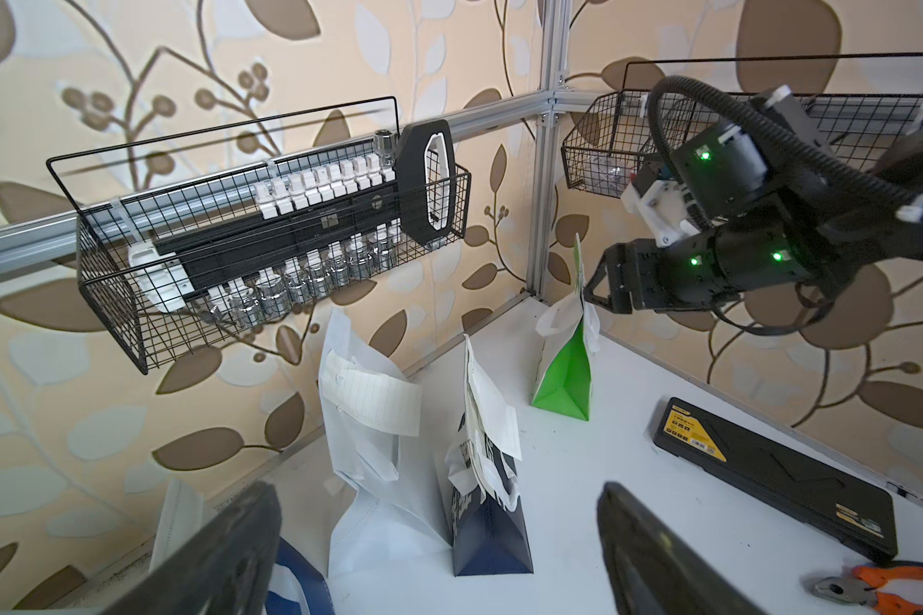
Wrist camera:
Which one is the hand closer to, the white bag near (392,525) or the pale receipt near (381,400)? Use a full sentence.
Answer: The hand is nearer to either the white bag near (392,525) or the pale receipt near (381,400), and that one is the pale receipt.
